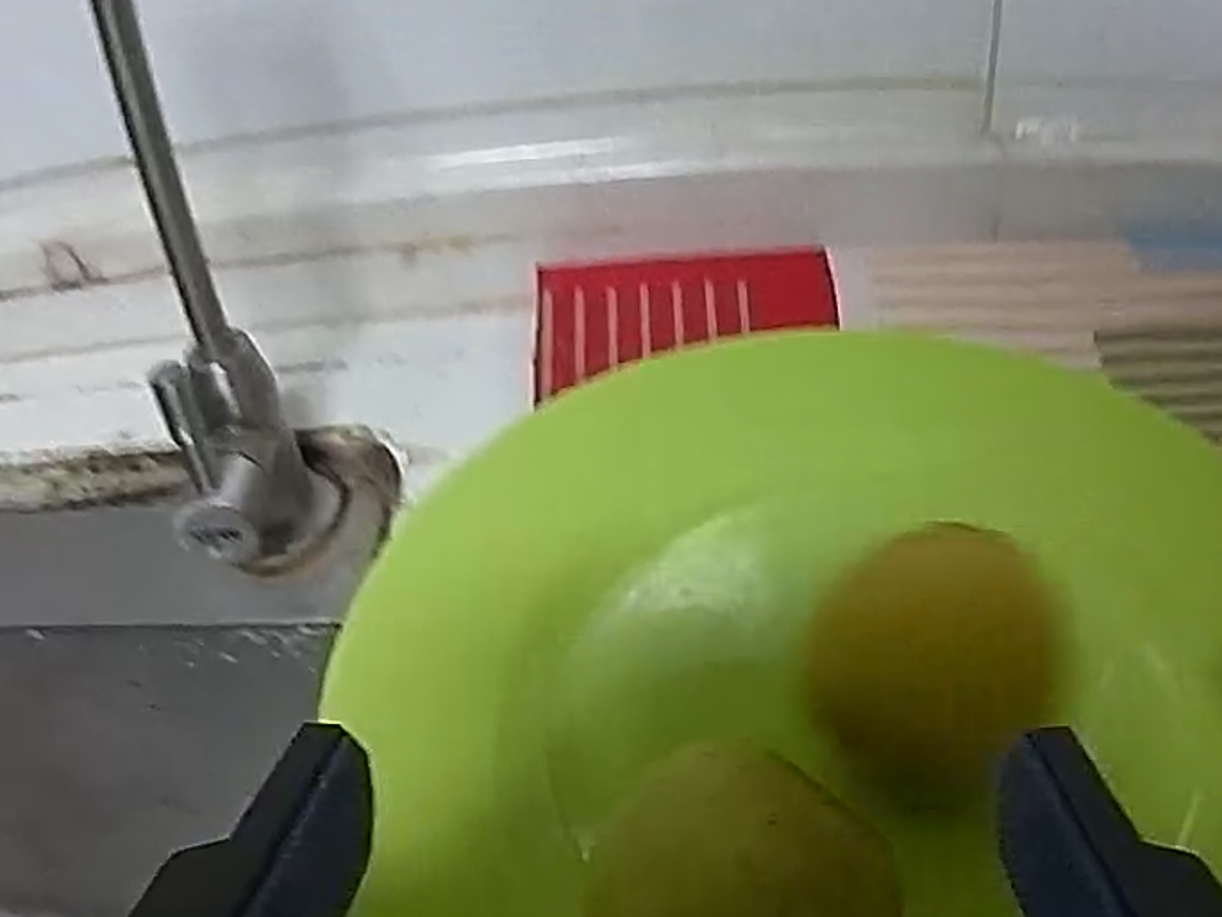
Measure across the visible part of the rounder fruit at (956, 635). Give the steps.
Actual size ~ 4.8 cm
Edge pixels: (838, 742), (1035, 565)
Apparent size = sqrt((1035 - 838)**2 + (742 - 565)**2) = 265 px
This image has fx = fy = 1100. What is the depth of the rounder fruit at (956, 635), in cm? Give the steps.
Depth = focal length * actual size / apparent size = 1100 * 4.8 / 265 = 19.9 cm
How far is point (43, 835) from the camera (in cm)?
22.7
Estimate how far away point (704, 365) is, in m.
0.28
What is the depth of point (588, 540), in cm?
24.7
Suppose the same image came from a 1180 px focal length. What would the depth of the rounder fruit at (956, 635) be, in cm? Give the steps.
Depth = focal length * actual size / apparent size = 1180 * 4.8 / 265 = 21.4 cm
